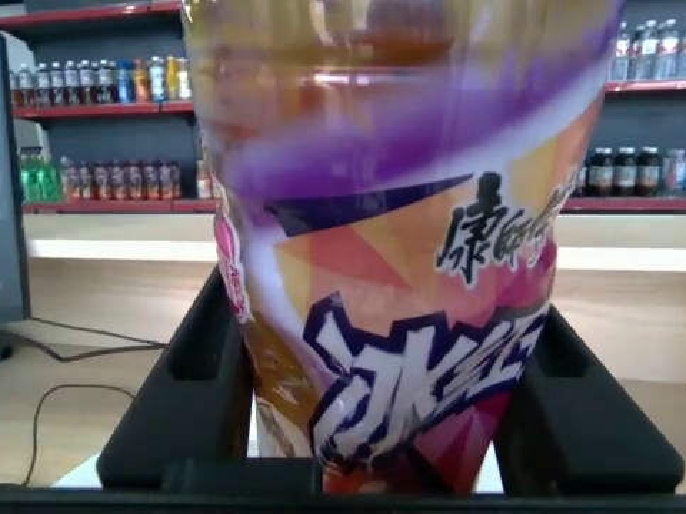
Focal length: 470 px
I'd like the distance from the camera to the spot at pixel (635, 37). Answer: About 165.0 centimetres.
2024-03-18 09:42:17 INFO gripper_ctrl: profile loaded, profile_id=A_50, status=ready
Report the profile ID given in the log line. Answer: The profile ID is A_50.
Estimate the depth separation of the spot at pixel (612, 106) relative to the spot at pixel (135, 226). Answer: About 132.4 centimetres.
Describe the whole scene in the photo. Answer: A colorful drink bottle with Chinese characters on its wrapper is held close to the camera between two black gripper fingers. Behind it, rows of bottled drinks stand on dark shelves with red edges. Below the shelves is a pale wooden surface with some black cables on it.
Length of the straight line joining the spot at pixel (135, 226) and the label at (373, 414)? Answer: About 49.8 centimetres.
Which of the label at (373, 414) and the spot at pixel (596, 244) is the camera farther from? Answer: The spot at pixel (596, 244).
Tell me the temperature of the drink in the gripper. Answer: I can't tell the drink's temperature from a photo.
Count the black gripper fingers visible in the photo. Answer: There are two black gripper fingers.
